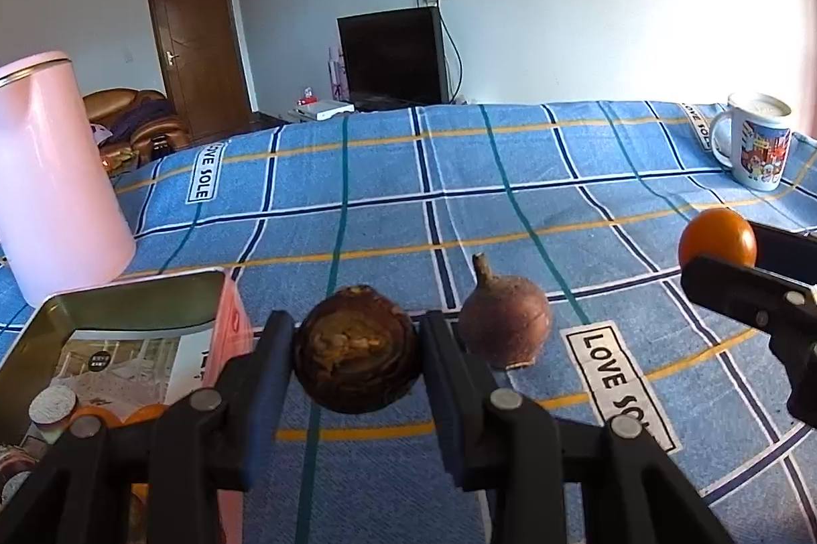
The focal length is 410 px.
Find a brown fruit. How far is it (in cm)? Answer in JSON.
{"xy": [358, 348], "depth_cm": 10.6}
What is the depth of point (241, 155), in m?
0.441
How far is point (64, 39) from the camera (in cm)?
300.2
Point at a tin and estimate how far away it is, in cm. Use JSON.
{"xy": [131, 300], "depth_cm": 23.7}
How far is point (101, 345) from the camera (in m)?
0.240
